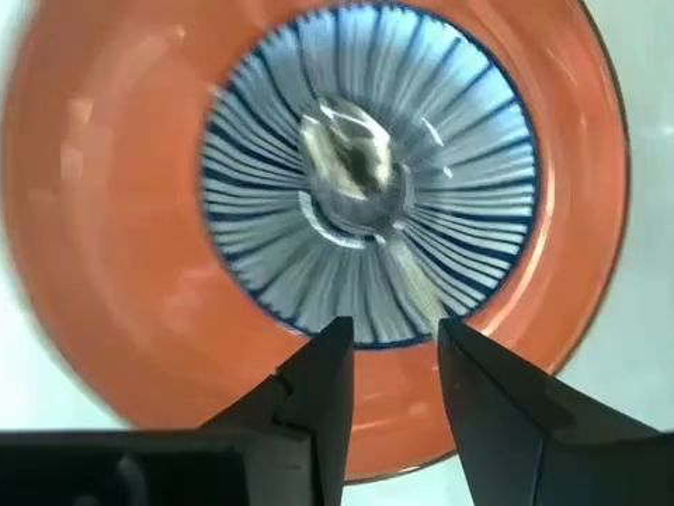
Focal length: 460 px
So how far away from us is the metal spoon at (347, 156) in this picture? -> 204 mm
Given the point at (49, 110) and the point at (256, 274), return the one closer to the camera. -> the point at (256, 274)
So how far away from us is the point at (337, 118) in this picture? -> 200 mm
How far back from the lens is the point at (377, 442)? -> 201 mm
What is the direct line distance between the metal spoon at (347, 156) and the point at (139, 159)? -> 92 mm
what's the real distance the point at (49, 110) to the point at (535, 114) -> 213 mm
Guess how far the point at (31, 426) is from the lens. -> 213 mm
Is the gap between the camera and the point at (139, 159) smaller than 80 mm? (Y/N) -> N
